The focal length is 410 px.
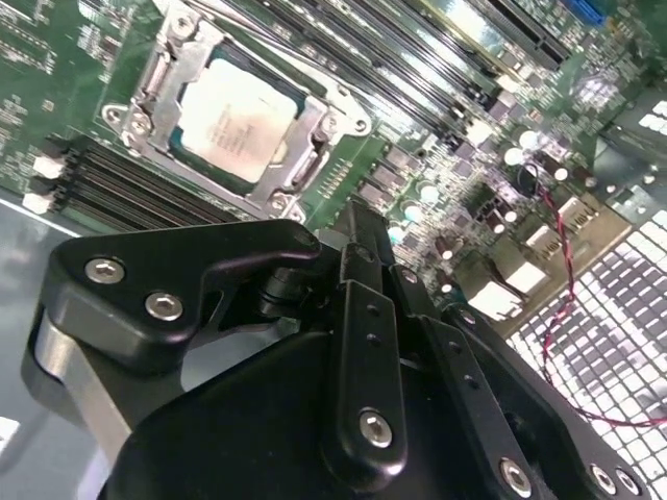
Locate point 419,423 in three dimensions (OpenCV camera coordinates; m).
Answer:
(0.017, 0.034, 0.079)

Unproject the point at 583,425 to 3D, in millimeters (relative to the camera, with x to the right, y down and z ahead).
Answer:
(57, 40, 92)

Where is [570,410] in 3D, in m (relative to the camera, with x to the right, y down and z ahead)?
(0.056, 0.038, 0.095)

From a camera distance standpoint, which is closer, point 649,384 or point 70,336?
point 70,336

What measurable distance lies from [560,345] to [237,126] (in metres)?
0.17

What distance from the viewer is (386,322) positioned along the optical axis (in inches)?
3.68

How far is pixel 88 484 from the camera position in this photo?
0.438ft

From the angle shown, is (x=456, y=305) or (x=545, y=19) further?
(x=545, y=19)

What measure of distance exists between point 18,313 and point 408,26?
0.19 meters

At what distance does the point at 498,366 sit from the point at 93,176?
189 millimetres

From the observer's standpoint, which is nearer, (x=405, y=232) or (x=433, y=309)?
(x=433, y=309)

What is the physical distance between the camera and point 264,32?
165mm

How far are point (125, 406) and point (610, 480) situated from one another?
0.09 m

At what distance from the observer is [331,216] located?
212 millimetres

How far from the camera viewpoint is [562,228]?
181mm

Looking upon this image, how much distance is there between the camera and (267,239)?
0.11m

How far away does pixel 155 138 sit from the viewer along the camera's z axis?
0.18 m

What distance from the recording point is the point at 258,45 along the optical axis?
0.17 m

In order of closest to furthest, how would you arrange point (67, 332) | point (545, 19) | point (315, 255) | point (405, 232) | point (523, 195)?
1. point (67, 332)
2. point (315, 255)
3. point (545, 19)
4. point (523, 195)
5. point (405, 232)

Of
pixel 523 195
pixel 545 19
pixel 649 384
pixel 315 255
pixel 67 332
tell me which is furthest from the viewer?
pixel 523 195

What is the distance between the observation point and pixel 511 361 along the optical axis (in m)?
0.11

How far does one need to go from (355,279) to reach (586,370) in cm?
12.0
